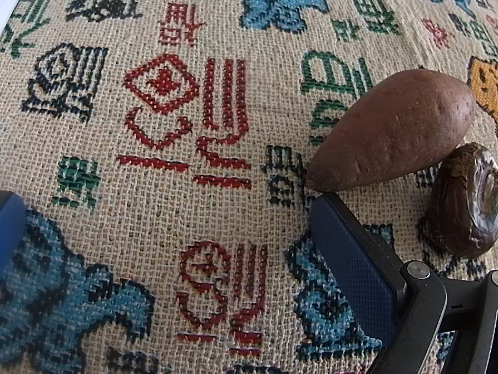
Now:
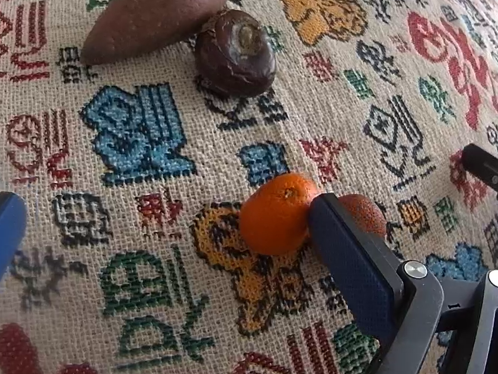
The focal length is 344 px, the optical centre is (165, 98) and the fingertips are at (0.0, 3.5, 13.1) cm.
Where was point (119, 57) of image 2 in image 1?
[352, 186]
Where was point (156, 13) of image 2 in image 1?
[417, 143]
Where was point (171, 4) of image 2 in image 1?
[435, 135]
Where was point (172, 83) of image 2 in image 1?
[396, 226]
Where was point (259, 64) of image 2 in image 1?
[492, 225]
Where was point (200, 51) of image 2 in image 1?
[444, 199]
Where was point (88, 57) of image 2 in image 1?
[320, 184]
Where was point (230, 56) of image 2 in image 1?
[473, 214]
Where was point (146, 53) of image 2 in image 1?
[380, 183]
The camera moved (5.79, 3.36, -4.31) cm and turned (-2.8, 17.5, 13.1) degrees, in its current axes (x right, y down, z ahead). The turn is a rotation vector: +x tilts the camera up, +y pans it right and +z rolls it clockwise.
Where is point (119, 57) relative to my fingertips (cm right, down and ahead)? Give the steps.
In image 1: (352, 186)
Lens distortion: too large to triangulate
Depth ≈ 16.3 cm
Right of the camera = (x - centre x) × depth / focal length = (119 - 165) × 16.3 / 344 = -2.2 cm
Down from the camera = (y - centre y) × depth / focal length = (57 - 98) × 16.3 / 344 = -1.9 cm
Offset = (right, down, depth) - fingertips = (-2.2, -1.9, 16.3) - (0.0, 3.5, 13.1) = (-2.2, -5.4, 3.2) cm
Between the fingers? no
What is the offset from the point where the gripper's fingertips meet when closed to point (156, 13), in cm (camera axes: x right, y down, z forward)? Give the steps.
In image 1: (417, 143)
Lens distortion: too large to triangulate
Depth ≈ 15.8 cm
Right of the camera = (x - centre x) × depth / focal length = (156 - 165) × 15.8 / 344 = -0.4 cm
Down from the camera = (y - centre y) × depth / focal length = (13 - 98) × 15.8 / 344 = -3.9 cm
Offset = (right, down, depth) - fingertips = (-0.4, -3.9, 15.8) - (0.0, 3.5, 13.1) = (-0.4, -7.4, 2.7) cm
Between the fingers? no
